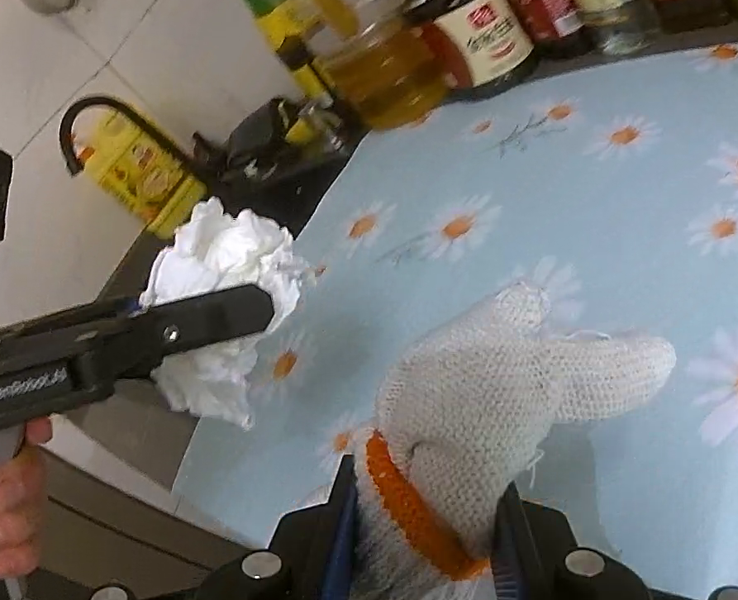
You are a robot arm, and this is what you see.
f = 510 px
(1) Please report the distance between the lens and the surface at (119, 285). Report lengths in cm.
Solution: 78.0cm
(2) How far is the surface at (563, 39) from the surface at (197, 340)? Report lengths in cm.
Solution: 41.6cm
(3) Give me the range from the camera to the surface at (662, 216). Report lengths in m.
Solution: 0.241m
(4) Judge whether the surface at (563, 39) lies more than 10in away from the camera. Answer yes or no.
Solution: yes
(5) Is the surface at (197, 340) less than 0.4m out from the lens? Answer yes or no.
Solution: yes
